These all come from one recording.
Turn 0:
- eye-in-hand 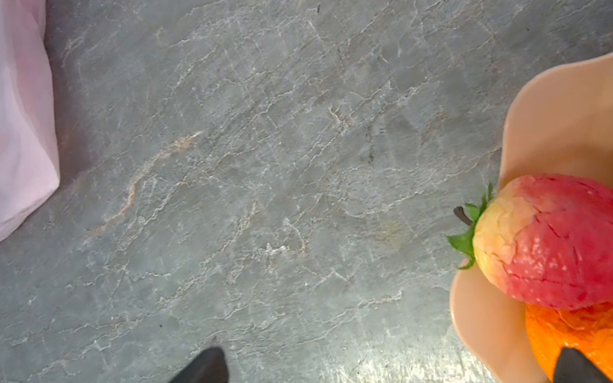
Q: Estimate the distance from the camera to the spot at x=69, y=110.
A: around 45.8cm
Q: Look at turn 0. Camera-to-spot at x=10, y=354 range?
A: around 52.2cm
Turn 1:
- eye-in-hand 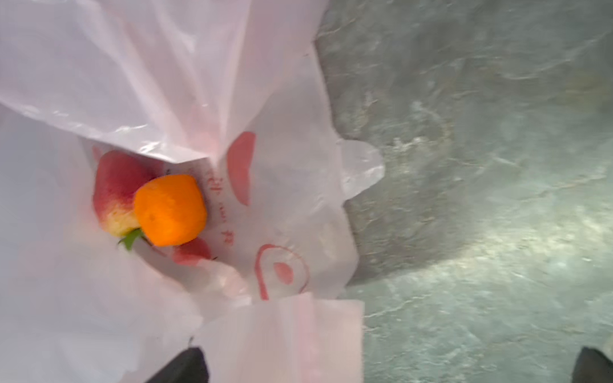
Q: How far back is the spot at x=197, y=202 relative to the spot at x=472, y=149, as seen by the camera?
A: around 16.3cm
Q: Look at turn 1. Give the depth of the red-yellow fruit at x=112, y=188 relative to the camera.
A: around 38.3cm
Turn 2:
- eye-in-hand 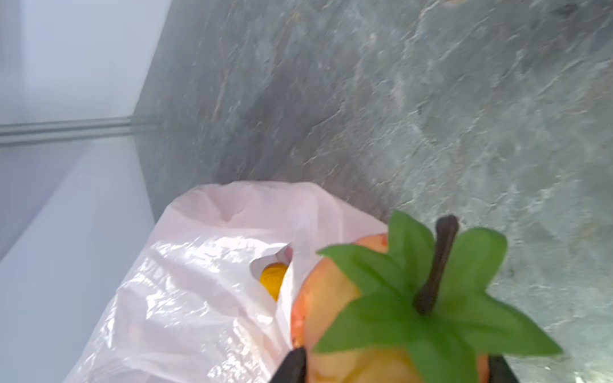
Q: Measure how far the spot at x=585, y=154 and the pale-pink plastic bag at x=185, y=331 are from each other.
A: around 26.8cm
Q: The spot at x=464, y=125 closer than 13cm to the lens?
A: no
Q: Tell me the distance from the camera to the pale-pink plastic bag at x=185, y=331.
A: around 28.9cm
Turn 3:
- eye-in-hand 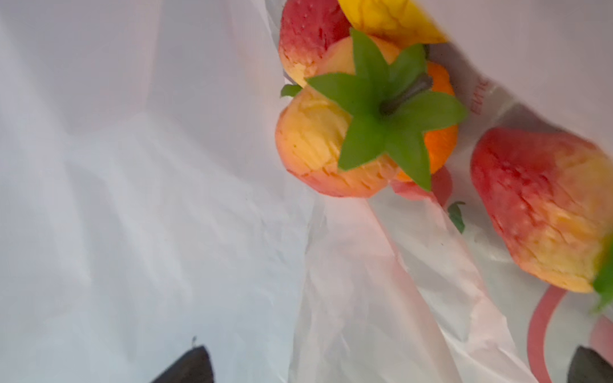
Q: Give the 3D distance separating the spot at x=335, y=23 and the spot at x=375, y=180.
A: around 8.2cm
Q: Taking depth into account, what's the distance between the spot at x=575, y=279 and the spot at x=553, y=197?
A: around 2.7cm
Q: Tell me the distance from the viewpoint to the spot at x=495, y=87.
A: around 15.2cm
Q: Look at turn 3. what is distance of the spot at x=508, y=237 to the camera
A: around 13.9cm
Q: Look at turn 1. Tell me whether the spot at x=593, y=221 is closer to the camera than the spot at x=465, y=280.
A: yes
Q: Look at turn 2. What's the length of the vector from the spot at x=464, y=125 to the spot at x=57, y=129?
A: around 90.3cm
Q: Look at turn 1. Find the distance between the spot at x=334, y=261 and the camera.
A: around 29.3cm
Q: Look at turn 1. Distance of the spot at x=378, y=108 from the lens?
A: around 22.9cm
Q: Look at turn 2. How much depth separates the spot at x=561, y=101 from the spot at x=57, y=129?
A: around 72.9cm
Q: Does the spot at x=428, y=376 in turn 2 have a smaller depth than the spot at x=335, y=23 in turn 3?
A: yes
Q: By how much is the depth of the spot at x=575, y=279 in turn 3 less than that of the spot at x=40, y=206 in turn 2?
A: 76.2cm
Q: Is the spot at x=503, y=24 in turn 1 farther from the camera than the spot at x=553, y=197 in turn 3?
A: yes
